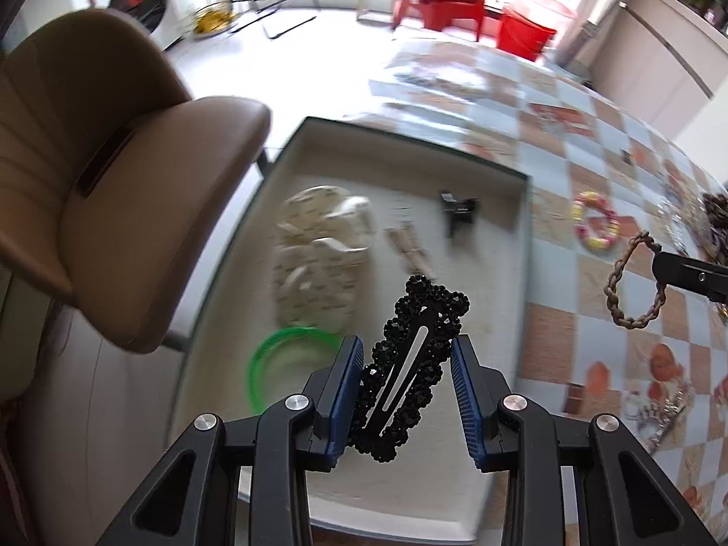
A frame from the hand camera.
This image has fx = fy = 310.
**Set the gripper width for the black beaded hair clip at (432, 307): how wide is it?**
1.1 inches

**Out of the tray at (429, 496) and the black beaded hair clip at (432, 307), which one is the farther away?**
the tray

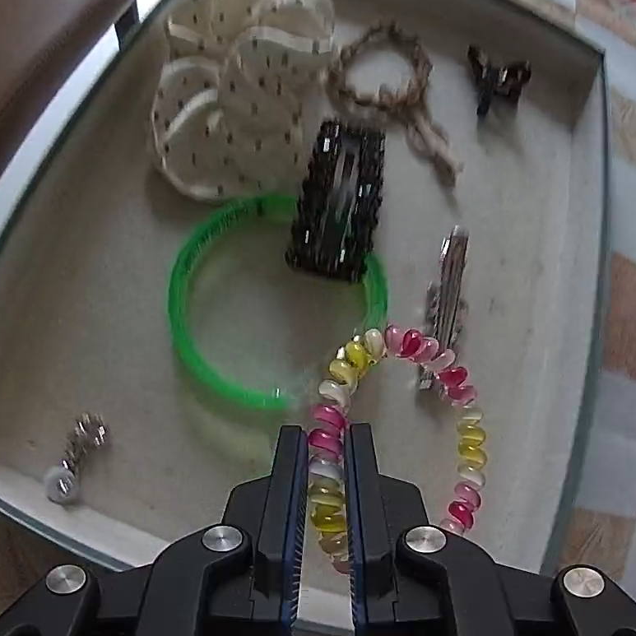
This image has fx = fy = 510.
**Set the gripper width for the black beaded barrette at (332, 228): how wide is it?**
1.1 inches

